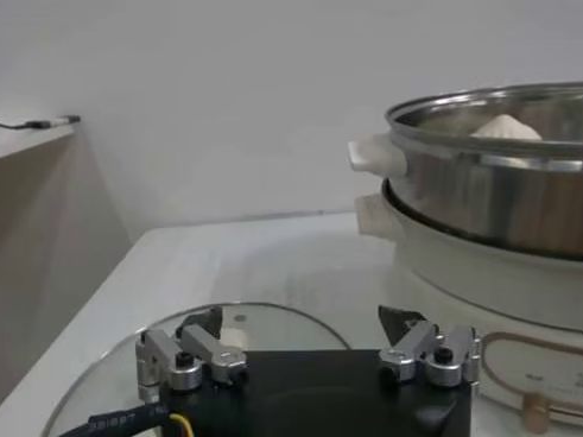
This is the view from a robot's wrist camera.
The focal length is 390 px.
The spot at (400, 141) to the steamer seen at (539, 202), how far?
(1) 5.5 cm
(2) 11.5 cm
(2) 11.5 cm
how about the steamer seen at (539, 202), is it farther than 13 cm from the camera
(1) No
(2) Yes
(2) Yes
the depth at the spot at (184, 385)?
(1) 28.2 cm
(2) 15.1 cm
(2) 15.1 cm
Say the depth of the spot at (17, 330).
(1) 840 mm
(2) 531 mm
(1) 840 mm
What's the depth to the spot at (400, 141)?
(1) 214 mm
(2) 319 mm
(2) 319 mm
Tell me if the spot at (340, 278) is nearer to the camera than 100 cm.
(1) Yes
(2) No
(1) Yes
